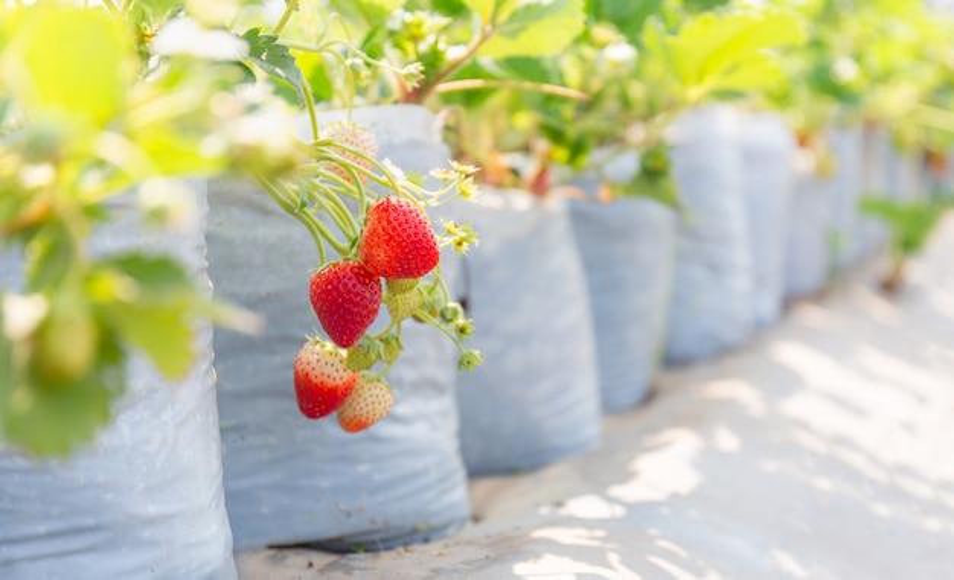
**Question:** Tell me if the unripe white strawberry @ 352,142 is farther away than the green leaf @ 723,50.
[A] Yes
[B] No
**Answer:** [B] No

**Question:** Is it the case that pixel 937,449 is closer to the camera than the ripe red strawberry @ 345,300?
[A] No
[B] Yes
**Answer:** [A] No

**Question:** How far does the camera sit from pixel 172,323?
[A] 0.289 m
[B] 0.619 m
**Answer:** [B] 0.619 m

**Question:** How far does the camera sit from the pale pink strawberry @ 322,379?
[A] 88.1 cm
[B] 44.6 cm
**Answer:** [A] 88.1 cm

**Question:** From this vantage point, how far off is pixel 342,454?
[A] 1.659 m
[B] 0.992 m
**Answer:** [B] 0.992 m

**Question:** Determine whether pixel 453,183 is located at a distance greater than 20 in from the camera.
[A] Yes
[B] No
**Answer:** [A] Yes

